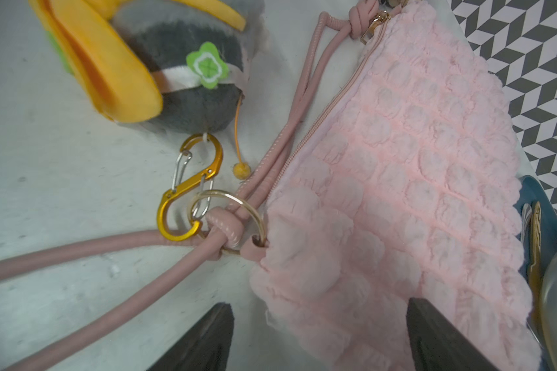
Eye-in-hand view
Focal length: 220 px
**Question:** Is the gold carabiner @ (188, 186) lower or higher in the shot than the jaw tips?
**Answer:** higher

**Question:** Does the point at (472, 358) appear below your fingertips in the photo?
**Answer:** yes

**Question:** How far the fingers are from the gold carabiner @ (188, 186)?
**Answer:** 3.2 in

